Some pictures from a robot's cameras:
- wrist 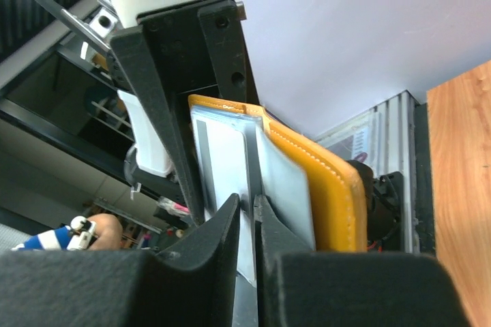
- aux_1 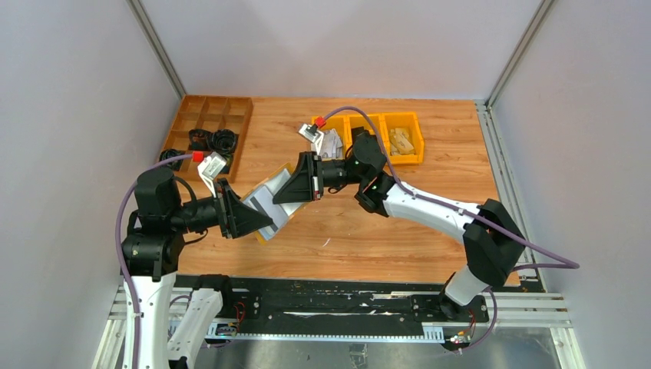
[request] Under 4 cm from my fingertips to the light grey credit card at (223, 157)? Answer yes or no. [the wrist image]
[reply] Yes.
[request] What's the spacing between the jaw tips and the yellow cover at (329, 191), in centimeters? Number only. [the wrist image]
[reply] 5.6
